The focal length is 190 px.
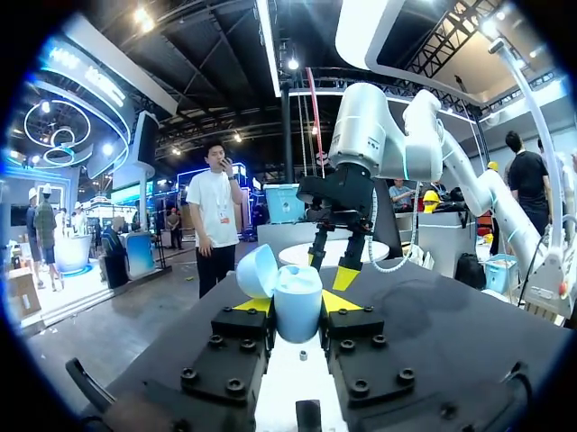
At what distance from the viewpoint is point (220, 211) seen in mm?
1354

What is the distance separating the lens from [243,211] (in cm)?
510.5

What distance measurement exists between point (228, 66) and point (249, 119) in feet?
7.275

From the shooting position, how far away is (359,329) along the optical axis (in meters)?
0.072

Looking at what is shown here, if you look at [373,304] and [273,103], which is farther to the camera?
[273,103]

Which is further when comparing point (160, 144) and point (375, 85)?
point (160, 144)

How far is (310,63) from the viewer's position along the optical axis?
2.432 metres

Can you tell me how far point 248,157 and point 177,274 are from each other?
13.696 feet

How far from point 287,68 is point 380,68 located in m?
1.480

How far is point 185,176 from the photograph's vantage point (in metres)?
5.275

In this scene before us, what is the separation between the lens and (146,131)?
2.131m

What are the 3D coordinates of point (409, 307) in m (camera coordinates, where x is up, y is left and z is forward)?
(-0.175, -0.226, 0.303)

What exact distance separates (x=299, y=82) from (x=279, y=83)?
351 millimetres

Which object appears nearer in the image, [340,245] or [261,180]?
[340,245]

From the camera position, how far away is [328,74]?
2627 millimetres

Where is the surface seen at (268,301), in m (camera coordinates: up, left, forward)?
(-0.047, 0.017, 0.103)

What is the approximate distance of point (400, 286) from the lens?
1.358ft

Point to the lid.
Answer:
[257,270]
